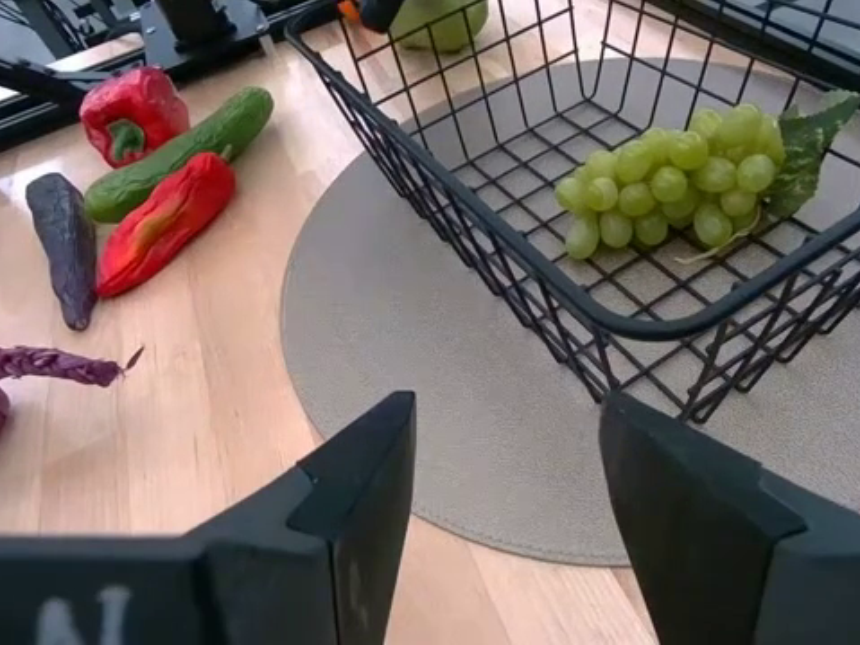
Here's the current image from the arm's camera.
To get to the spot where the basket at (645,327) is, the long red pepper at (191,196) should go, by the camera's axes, 8.9 in right, 3.4 in down and 10.3 in back.
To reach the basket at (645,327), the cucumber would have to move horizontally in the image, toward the right.
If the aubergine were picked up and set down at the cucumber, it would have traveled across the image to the right.
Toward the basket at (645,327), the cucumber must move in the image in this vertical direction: down.
